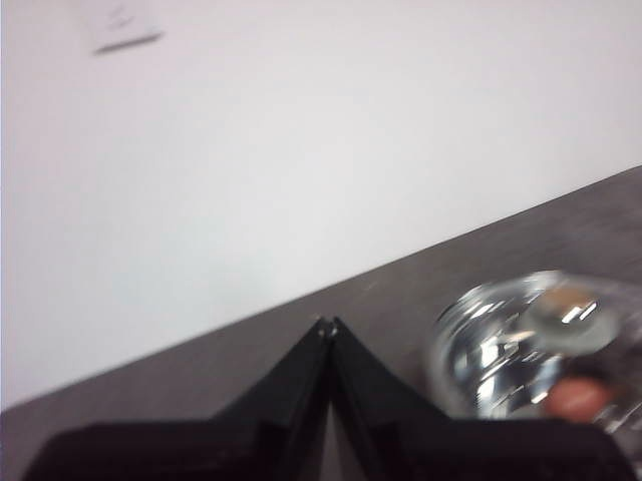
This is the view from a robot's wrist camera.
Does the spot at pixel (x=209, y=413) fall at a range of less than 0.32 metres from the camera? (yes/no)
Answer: No.
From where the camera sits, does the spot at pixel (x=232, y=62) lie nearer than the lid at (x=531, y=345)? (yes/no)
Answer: No.
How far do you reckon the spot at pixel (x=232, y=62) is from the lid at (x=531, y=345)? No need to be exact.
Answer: Around 0.56 metres, point to point.
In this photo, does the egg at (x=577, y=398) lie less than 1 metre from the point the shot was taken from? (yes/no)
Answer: Yes.
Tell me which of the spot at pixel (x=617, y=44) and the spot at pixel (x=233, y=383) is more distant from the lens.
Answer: The farther one is the spot at pixel (x=617, y=44).
